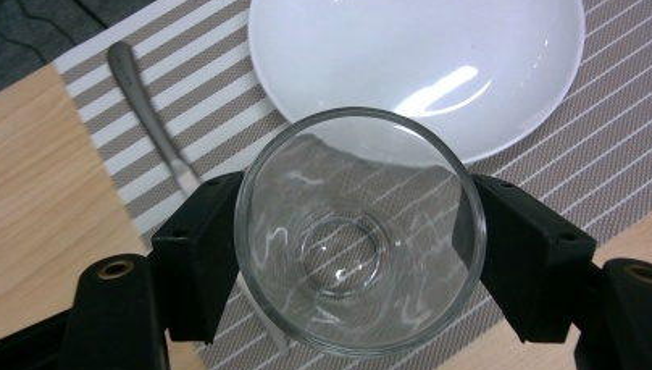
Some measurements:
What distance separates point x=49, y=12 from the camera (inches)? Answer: roughly 43 in
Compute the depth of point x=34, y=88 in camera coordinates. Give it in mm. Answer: roughly 243 mm
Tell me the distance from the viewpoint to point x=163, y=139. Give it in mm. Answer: roughly 218 mm
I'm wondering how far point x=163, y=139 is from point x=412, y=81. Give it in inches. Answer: roughly 6 in
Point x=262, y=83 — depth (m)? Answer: roughly 0.21 m
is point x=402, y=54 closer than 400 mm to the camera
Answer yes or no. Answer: yes
